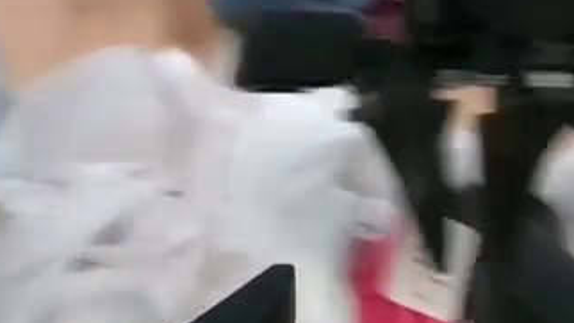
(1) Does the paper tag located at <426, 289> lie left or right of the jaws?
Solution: It's right for the paper tag located at <426, 289>.
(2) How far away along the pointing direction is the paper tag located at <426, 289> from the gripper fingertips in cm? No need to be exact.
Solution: About 15 cm, forward only.
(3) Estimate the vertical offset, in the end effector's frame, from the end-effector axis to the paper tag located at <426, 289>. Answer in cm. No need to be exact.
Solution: It's 9 cm down.
